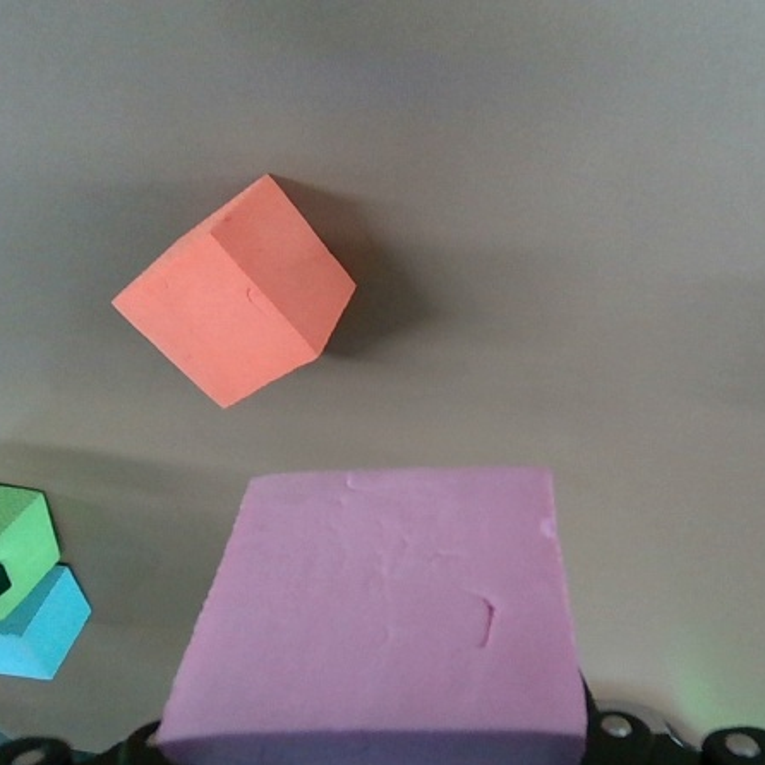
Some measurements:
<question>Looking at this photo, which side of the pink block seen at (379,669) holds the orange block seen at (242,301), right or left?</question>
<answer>Left</answer>
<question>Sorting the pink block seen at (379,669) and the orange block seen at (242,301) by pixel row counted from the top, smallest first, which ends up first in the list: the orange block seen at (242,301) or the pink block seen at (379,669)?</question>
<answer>The orange block</answer>
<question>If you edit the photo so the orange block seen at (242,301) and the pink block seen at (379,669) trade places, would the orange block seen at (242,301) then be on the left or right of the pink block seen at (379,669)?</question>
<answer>Right</answer>
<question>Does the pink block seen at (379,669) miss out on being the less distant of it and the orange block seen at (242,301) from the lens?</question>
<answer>No</answer>
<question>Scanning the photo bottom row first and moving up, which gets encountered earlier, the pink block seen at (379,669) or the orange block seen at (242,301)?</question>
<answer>The pink block</answer>
